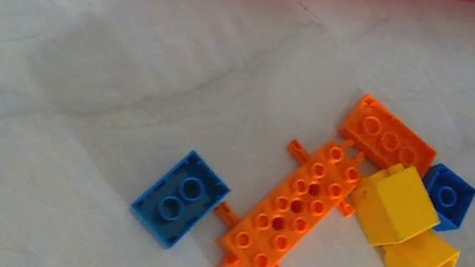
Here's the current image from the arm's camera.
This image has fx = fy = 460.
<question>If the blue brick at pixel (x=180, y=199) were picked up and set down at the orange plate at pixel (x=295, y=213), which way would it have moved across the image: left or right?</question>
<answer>right</answer>
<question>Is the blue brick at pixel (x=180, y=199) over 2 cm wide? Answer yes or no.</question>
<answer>Yes.</answer>
